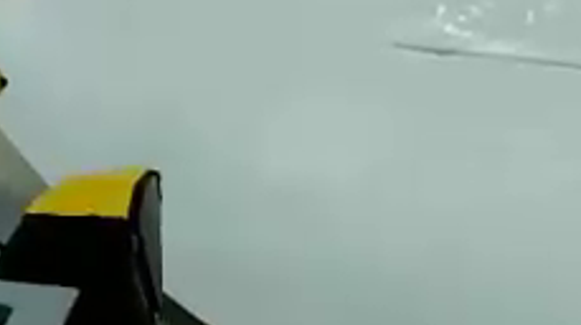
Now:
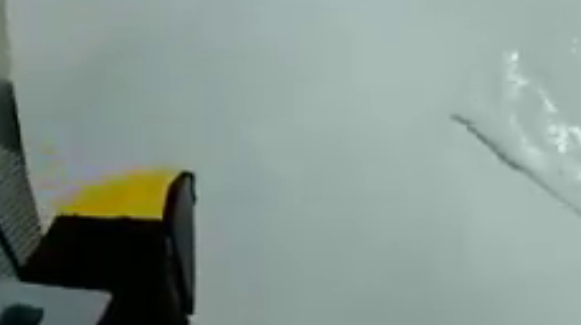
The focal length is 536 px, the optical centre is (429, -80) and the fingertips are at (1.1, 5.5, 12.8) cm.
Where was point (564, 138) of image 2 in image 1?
[463, 20]
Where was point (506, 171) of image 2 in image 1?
[449, 59]
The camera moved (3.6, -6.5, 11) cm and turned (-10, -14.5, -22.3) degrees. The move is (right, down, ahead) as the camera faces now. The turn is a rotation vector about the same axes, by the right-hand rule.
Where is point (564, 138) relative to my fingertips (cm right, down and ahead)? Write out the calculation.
In image 1: (463, 20)
Lens distortion: too large to triangulate
Estimated depth ≈ 23.0 cm
Right of the camera ≈ 6.3 cm
Down from the camera ≈ 10.2 cm
Offset = (right, down, depth) - fingertips = (6.3, 10.2, 23.0) - (1.1, 5.5, 12.8) = (5.2, 4.7, 10.2) cm
Between the fingers? no
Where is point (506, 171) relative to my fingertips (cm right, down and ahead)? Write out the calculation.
In image 1: (449, 59)
Lens distortion: too large to triangulate
Estimated depth ≈ 22.0 cm
Right of the camera ≈ 3.5 cm
Down from the camera ≈ 11.2 cm
Offset = (right, down, depth) - fingertips = (3.5, 11.2, 22.0) - (1.1, 5.5, 12.8) = (2.4, 5.7, 9.2) cm
Between the fingers? no
